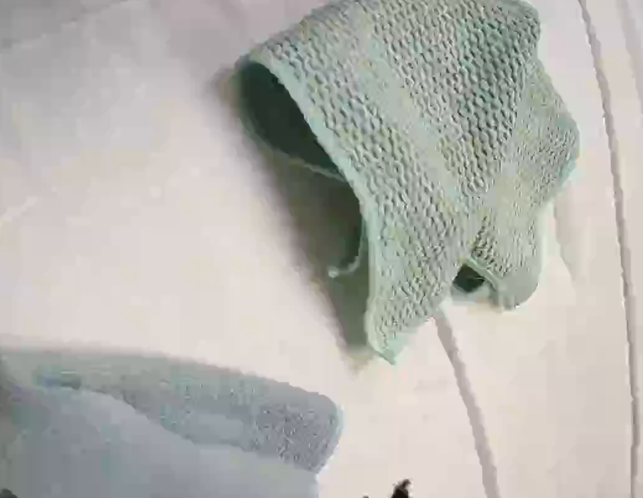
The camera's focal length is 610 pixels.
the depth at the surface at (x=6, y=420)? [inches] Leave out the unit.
5.6
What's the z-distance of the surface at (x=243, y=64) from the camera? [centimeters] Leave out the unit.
23.6
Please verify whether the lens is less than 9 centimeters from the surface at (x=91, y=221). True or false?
false
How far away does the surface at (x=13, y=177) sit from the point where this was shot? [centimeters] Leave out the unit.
18.3
